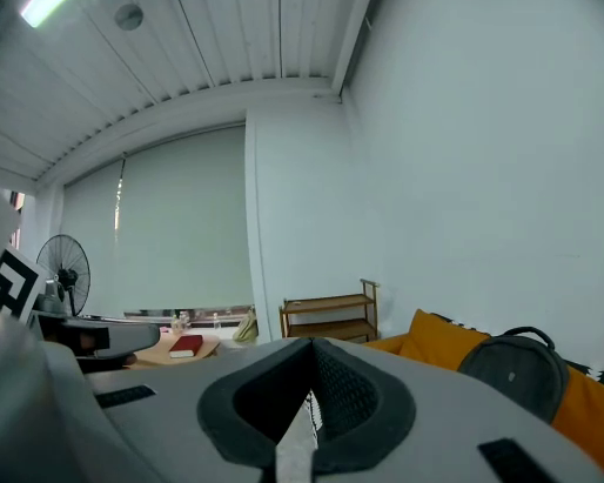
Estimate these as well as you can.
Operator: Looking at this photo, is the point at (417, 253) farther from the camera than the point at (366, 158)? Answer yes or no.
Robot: no
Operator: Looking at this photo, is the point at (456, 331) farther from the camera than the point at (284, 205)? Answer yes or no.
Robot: no
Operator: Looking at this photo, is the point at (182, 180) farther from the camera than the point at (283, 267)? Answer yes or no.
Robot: yes
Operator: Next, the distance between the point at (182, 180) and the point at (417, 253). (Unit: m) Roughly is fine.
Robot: 2.3 m
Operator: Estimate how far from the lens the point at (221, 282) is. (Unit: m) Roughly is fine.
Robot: 1.7 m
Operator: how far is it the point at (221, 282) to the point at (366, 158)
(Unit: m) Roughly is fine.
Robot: 1.8 m
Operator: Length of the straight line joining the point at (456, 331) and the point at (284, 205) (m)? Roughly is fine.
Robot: 1.4 m
